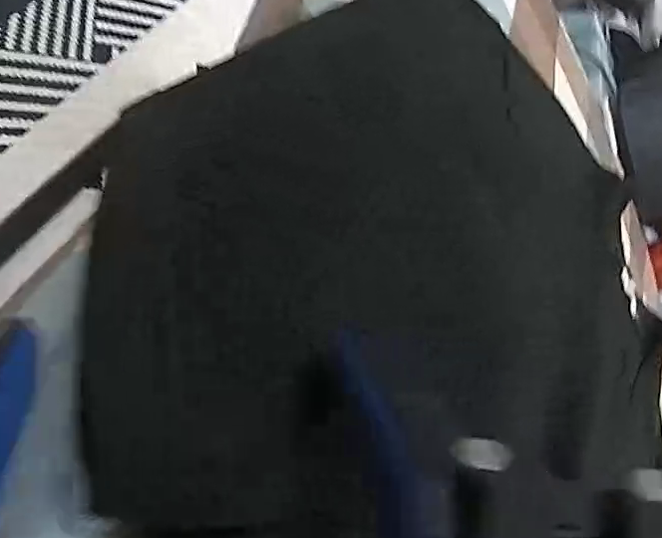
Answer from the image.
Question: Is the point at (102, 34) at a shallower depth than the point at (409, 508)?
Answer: nope

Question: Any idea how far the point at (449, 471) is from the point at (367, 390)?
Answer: 2.4 centimetres

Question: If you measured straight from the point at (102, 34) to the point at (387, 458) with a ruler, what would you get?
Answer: 77.2 centimetres

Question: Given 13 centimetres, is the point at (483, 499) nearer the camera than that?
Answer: yep

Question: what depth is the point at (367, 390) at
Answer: 10.6 centimetres

